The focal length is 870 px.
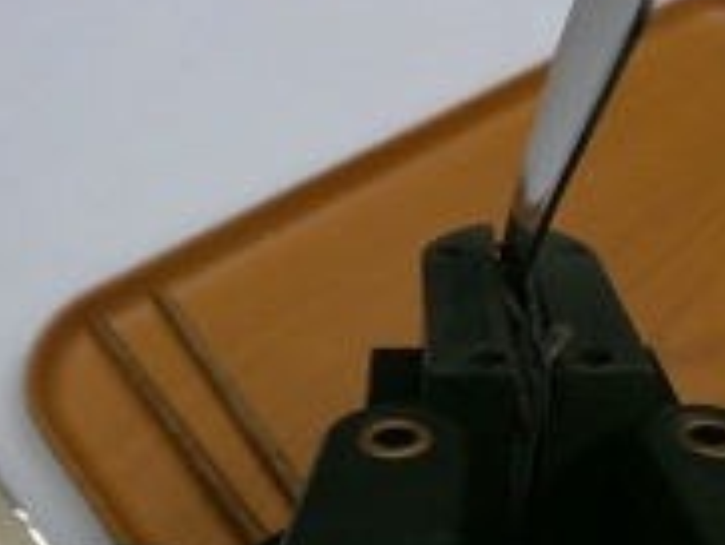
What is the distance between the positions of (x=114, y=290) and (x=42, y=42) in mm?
142

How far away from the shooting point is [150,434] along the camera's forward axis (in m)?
0.25

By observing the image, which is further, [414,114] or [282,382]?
[414,114]

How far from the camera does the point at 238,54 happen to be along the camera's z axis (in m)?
0.37

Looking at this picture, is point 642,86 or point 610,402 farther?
point 642,86

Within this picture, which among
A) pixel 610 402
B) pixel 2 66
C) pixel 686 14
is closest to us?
pixel 610 402

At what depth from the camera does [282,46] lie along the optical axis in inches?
14.70

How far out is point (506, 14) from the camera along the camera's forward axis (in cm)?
40.5

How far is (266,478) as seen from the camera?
0.817ft

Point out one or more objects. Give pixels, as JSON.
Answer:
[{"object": "shiny metal spoon", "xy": [586, 74]}]

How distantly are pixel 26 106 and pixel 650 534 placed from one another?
1.043 ft

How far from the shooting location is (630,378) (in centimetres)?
7.7

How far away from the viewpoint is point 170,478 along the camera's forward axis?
0.25m

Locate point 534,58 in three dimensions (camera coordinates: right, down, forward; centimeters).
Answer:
(7.8, -9.6, 38.6)

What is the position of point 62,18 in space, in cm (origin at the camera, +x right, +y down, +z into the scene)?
(-12.5, -10.6, 37.2)

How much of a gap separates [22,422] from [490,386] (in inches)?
8.30

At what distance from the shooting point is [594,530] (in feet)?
0.26
